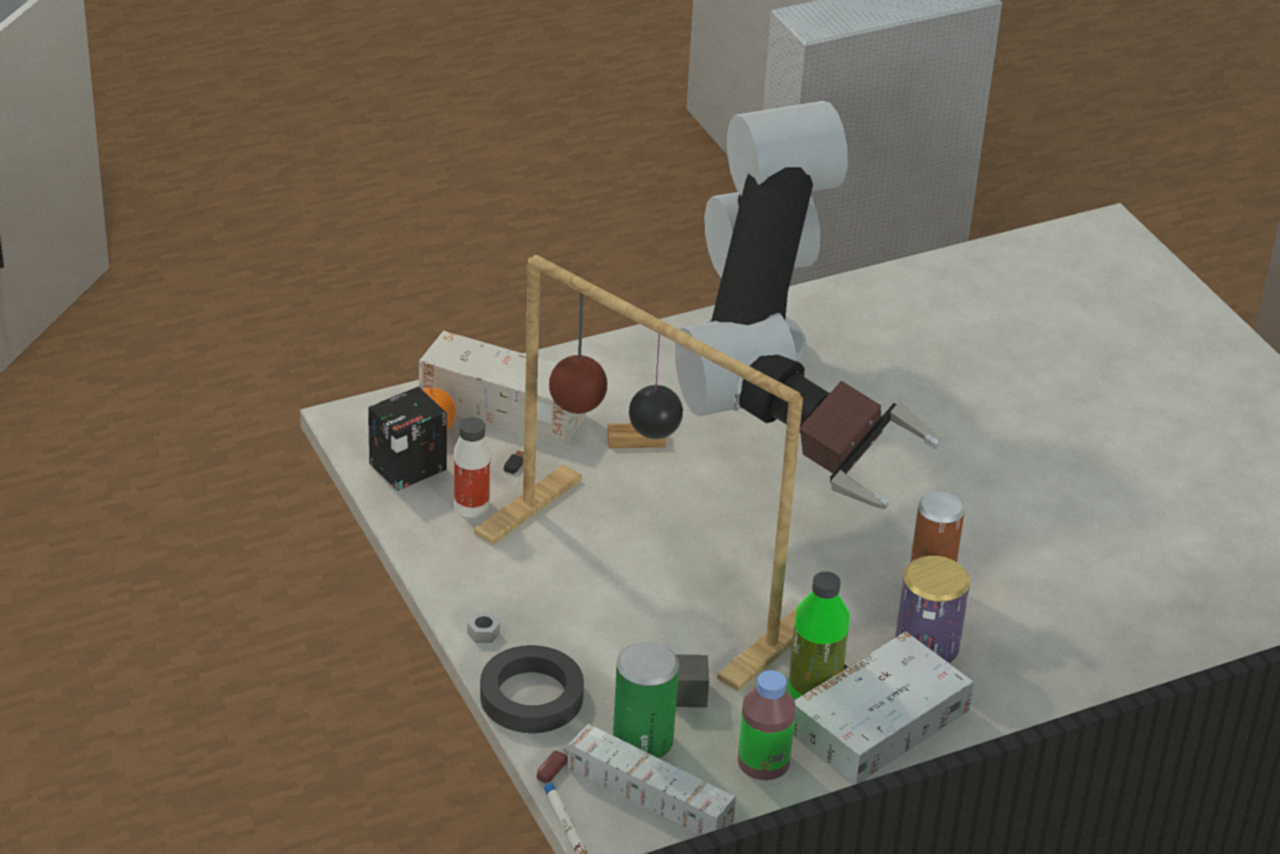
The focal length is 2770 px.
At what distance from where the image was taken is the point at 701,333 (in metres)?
3.161

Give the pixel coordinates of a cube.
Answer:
[693, 681]

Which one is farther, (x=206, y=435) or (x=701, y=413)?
(x=206, y=435)

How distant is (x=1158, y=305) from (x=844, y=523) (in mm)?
643

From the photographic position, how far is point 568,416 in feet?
11.066

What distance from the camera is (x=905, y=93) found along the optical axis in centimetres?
488.0

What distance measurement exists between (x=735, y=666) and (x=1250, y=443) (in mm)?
791

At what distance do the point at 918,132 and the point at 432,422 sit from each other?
1.896 metres

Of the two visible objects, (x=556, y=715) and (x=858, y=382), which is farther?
(x=858, y=382)

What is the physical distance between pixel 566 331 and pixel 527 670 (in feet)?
6.358

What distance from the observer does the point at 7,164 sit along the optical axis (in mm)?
4625

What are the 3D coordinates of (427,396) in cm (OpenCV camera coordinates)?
(-25.4, -3.6, 331.4)

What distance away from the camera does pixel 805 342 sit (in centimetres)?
352.6

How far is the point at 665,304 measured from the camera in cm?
504.2

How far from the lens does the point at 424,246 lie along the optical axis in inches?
202.84

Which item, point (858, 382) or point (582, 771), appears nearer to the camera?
point (582, 771)

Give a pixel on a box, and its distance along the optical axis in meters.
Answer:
[407, 438], 3.274 meters

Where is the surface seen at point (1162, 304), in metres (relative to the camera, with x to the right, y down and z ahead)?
(0.694, -0.163, 3.678)

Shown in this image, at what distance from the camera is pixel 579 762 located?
2952 mm
